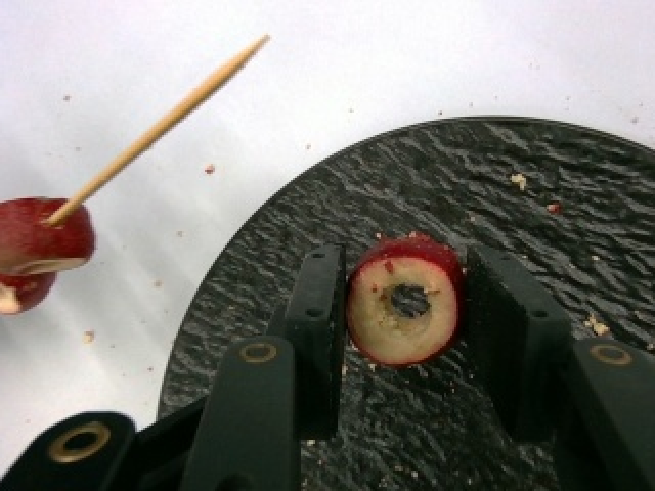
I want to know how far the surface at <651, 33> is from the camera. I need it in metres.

Somewhere near 0.152 m.

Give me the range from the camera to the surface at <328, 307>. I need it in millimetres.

I'd estimate 74 mm.

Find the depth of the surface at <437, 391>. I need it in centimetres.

The surface at <437, 391> sits about 14.3 cm away.

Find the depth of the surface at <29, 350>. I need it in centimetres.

21.9 cm, roughly.

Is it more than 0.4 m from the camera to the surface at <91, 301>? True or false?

False

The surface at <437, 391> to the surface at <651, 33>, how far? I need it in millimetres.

roughly 151 mm

